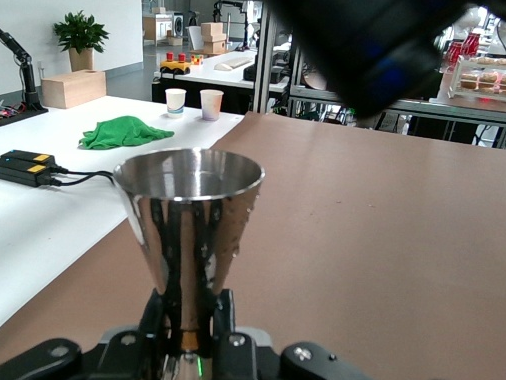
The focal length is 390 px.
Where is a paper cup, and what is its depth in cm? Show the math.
Location: (176, 96)
Opposite edges: (175, 88), (175, 117)
Size in the image = 117 - 88 = 29 px
Physical size: about 9.4 cm
Depth = focal length * physical size / size in the image = 390 * 9.4 / 29 = 126.4 cm
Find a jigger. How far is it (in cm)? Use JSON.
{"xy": [178, 201], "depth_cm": 10.4}
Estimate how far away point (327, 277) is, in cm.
53.9
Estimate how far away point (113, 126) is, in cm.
102.2
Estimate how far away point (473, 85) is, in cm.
178.7
